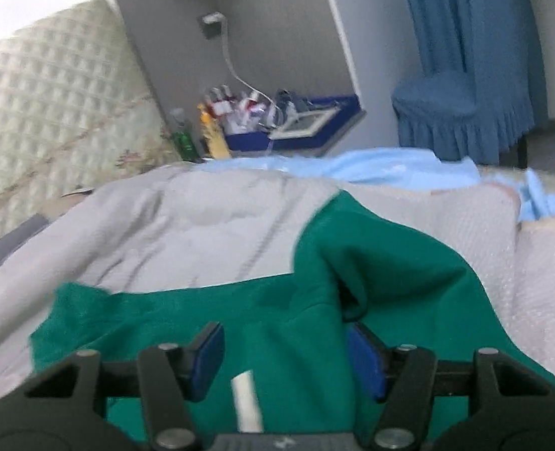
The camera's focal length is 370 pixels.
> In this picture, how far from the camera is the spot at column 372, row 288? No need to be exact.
25 centimetres
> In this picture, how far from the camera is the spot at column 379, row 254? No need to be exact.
24 centimetres
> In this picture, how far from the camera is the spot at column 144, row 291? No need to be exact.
46 centimetres
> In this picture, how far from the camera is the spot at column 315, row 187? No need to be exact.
50 centimetres
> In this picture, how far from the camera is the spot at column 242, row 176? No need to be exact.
54 centimetres
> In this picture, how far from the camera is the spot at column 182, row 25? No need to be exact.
105 centimetres
